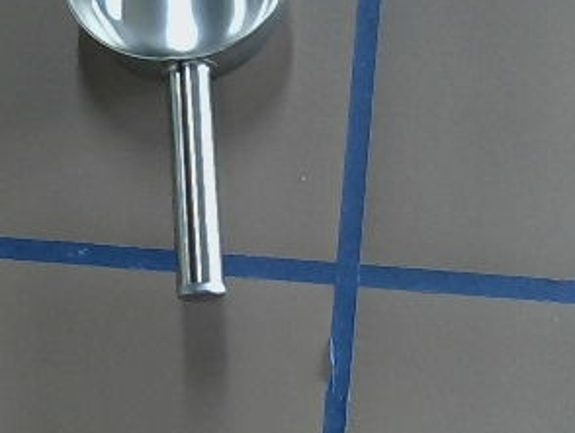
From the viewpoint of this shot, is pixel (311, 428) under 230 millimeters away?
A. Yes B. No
B
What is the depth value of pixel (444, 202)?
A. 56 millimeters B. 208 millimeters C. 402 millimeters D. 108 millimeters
C
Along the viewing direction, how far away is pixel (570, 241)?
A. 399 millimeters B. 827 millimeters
A
